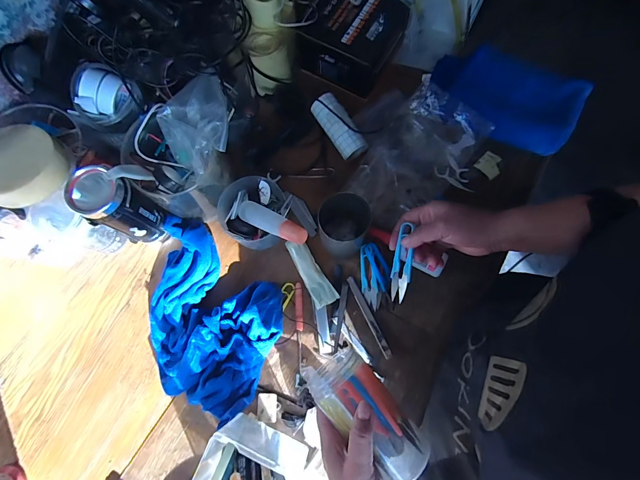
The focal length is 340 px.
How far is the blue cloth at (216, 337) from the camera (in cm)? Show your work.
Endpoints: (207, 225), (208, 413)
True span: about 26.4 cm
Apparent span = sqrt((208 - 207)^2 + (413 - 225)^2) = 188 px
Depth = focal length * true span / apparent span = 340 * 26.4 / 188 = 47.7 cm
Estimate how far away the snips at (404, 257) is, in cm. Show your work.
Endpoints: (411, 222), (397, 302)
True span: about 9.9 cm
Apparent span = sqrt((411 - 397)^2 + (302 - 222)^2) = 81 px
Depth = focal length * true span / apparent span = 340 * 9.9 / 81 = 41.6 cm
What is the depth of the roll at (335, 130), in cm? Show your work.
Endpoints: (318, 97), (359, 155)
True span: about 11.1 cm
Apparent span = sqrt((359 - 318)^2 + (155 - 97)^2) = 71 px
Depth = focal length * true span / apparent span = 340 * 11.1 / 71 = 53.2 cm
